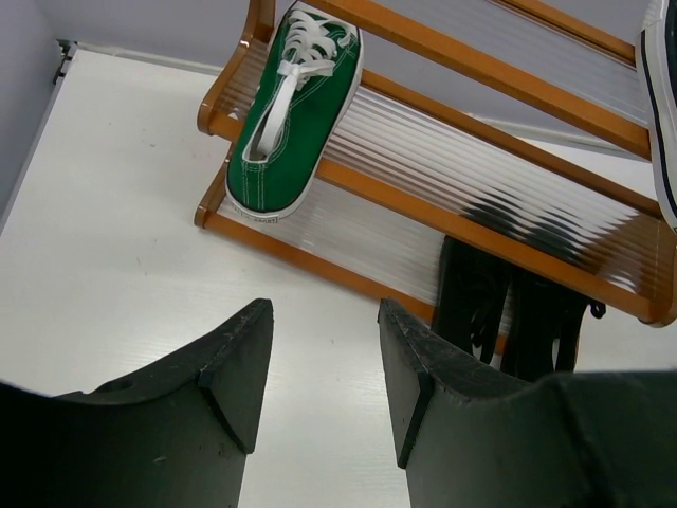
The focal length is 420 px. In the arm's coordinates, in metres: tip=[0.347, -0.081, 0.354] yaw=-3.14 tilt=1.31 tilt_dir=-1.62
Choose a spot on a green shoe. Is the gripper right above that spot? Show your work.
Green shoe: at (292, 106)
Going straight down, the gripper lands at: (275, 398)
Error right in the image ≈ -0.011 m, ignoring height (the point only appears right of the landing spot because of the viewpoint)
Error up in the image ≈ 0.208 m
Image right, in the arm's axes = (cos(yaw), sin(yaw)) = (cos(-3.14), sin(-3.14)) = (-1.000, -0.002)
Image up, in the arm's axes = (-sin(yaw), cos(yaw)) = (0.002, -1.000)
Move = error right × image right + error up × image up = -0.011 × (-1.000, -0.002) + 0.208 × (0.002, -1.000) = (0.011, -0.208) m
Target = tip + move = (0.347, -0.081) + (0.011, -0.208) = (0.358, -0.289) m
Length of the move = √(0.011² + (-0.208)²) = 0.208 m
Lined up (within 0.02 m)? 0.208 ≥ 0.02, so no
